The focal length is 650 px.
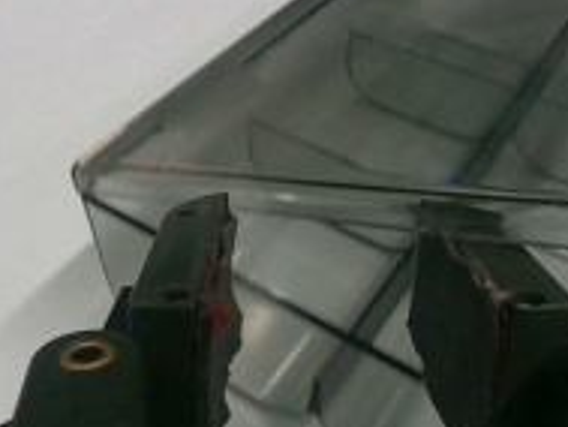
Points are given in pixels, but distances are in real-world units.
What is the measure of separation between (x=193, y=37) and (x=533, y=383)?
22.1cm

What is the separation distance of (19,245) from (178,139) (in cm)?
6.3

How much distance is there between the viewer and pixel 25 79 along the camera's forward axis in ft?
0.799

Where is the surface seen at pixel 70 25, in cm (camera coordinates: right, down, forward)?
(-9.0, -7.9, 27.2)

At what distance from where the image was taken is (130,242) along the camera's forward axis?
12.9cm

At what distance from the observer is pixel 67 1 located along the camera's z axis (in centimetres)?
28.8

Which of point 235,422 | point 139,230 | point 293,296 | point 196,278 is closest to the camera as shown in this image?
point 196,278

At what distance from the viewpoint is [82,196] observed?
0.132m

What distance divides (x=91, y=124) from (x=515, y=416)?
0.183 metres

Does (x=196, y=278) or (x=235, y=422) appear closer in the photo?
(x=196, y=278)

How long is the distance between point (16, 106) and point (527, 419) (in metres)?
0.208

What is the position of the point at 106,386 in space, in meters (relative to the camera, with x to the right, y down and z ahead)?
(-0.019, 0.018, 0.067)

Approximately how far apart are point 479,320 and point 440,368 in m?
0.016

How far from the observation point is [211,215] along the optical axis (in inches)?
3.91

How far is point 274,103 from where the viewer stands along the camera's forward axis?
19.5 cm

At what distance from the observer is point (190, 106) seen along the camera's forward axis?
159 mm

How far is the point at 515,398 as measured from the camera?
0.077 metres

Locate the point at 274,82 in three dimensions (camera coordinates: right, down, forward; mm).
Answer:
(-3, -38, 190)

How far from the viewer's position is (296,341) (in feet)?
0.532

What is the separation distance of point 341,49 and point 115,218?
122mm

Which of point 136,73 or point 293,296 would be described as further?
point 136,73

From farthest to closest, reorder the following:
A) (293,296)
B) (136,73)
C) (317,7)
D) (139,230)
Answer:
(136,73) → (317,7) → (293,296) → (139,230)

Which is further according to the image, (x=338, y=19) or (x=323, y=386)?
(x=338, y=19)
